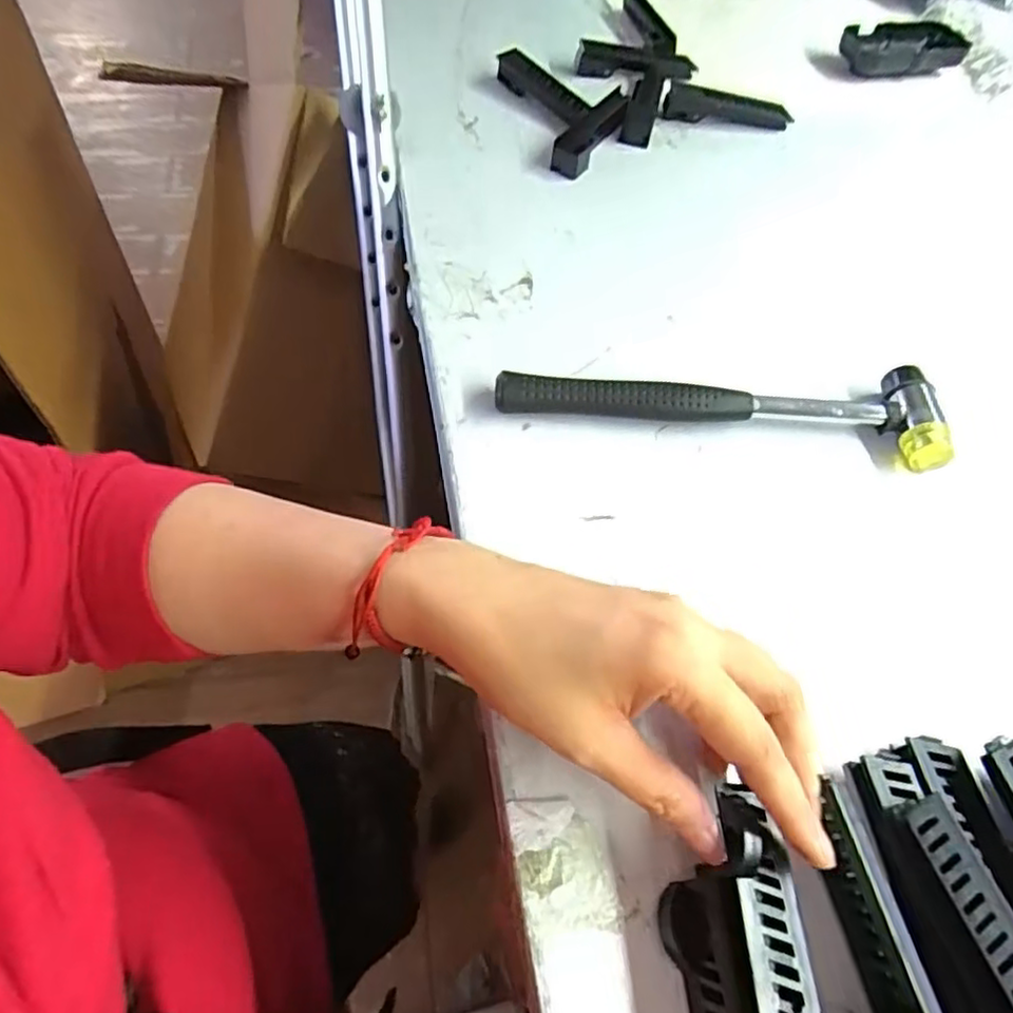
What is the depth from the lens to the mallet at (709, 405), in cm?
37.6
